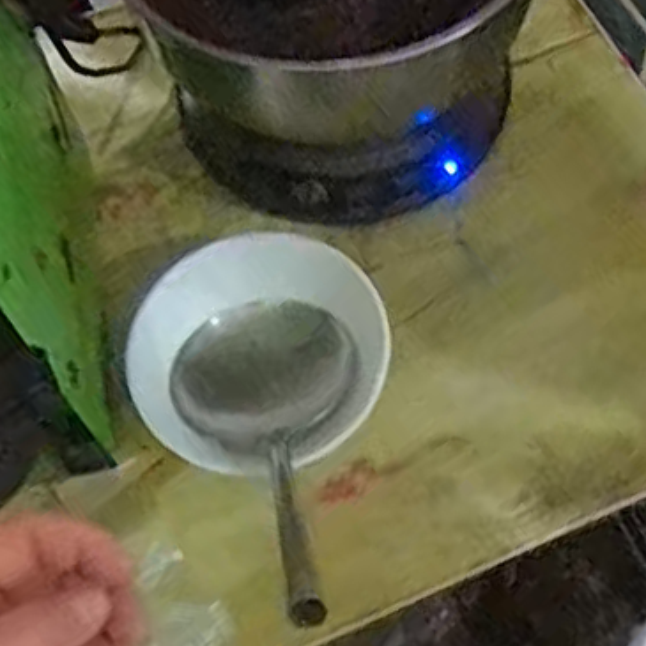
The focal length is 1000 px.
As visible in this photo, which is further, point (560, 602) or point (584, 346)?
point (560, 602)

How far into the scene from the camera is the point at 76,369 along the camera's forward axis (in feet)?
1.928

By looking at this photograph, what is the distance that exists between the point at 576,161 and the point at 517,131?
0.168ft

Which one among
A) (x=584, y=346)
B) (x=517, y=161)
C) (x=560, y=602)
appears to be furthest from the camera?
(x=560, y=602)

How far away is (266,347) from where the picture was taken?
0.641 m

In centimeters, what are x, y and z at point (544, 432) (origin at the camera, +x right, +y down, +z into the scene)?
(14.4, 7.1, 65.3)

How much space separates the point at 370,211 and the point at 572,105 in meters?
0.201

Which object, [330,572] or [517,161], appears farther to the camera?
[517,161]

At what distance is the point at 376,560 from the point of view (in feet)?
2.041

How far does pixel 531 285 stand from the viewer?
0.710m

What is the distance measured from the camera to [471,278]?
2.340 feet

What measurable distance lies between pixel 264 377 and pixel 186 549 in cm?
11.5

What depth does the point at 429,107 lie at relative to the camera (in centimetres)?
64.5

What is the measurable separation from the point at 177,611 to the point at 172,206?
28.9 centimetres

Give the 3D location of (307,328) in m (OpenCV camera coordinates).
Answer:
(-0.010, 0.003, 0.643)

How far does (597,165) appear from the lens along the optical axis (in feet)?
2.464

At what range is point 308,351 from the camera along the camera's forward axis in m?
0.635

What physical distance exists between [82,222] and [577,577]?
2.779ft

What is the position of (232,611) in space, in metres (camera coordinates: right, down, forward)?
(-0.053, 0.170, 0.620)

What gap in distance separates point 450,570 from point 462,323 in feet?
0.558

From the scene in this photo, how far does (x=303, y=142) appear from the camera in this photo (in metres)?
0.658

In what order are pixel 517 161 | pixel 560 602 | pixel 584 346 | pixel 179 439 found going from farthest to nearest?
pixel 560 602 > pixel 517 161 > pixel 584 346 > pixel 179 439

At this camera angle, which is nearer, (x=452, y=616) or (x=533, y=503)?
(x=533, y=503)
